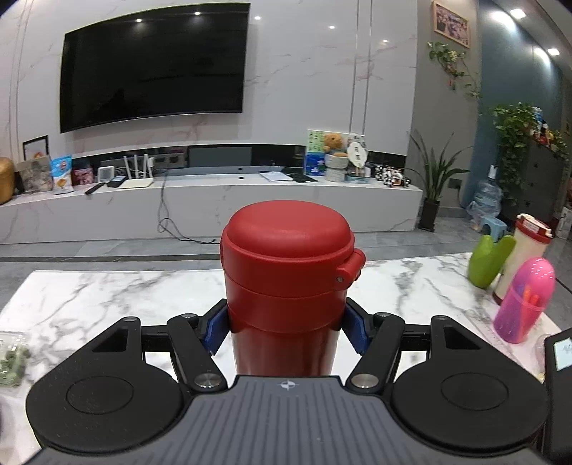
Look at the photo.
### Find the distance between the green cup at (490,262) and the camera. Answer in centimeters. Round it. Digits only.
41

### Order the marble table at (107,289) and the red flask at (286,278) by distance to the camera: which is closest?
red flask

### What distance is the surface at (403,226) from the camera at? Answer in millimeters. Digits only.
1652

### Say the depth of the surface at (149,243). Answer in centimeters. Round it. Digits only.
132

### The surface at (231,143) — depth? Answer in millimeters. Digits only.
1459

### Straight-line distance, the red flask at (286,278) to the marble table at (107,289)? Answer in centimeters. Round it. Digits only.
44

